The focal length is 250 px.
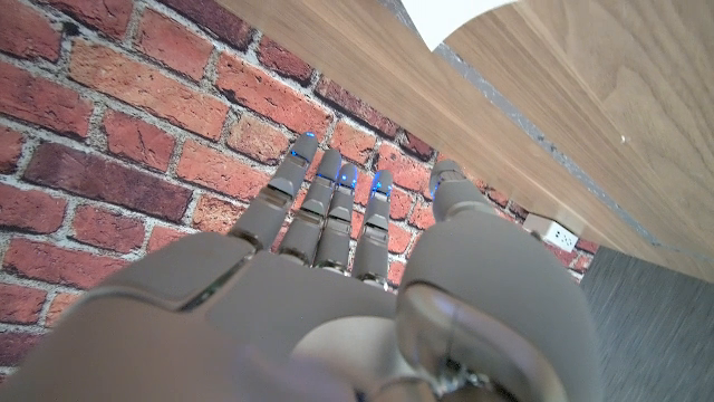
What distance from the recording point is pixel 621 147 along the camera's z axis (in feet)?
0.75

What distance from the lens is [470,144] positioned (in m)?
0.42

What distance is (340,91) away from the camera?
0.45m

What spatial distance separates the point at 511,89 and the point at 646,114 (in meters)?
0.09

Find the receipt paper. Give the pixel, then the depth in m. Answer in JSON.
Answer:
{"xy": [452, 15], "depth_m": 0.171}

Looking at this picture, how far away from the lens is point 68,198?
359 millimetres

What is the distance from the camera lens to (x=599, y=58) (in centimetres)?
15.4

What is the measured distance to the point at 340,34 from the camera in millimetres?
276

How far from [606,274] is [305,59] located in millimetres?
2069

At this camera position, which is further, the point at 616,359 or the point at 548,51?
the point at 616,359

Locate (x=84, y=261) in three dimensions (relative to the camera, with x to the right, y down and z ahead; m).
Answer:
(-0.428, 0.075, 0.384)

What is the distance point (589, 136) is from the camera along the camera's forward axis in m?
0.24

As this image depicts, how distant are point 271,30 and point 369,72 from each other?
160mm

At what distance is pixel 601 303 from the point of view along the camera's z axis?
1.52 m

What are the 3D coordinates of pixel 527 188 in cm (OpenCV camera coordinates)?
(33.4, -4.0, 50.0)

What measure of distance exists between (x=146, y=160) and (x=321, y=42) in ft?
1.02

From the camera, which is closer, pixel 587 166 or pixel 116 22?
pixel 587 166

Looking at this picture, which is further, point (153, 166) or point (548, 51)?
point (153, 166)
